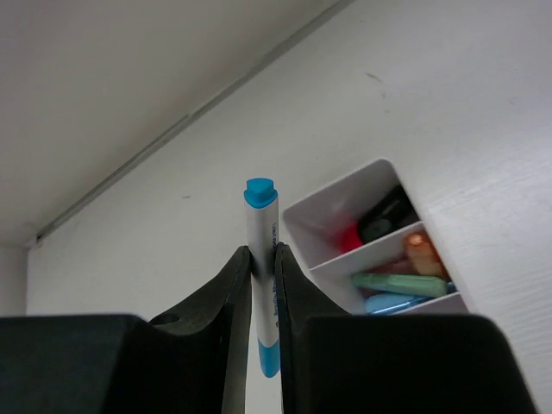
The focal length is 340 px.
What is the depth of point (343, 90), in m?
0.418
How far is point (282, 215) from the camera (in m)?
0.268
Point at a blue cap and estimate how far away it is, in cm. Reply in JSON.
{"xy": [260, 194], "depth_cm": 12.2}
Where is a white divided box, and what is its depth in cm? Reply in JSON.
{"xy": [315, 220], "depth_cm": 29.1}
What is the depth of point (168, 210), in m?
0.547
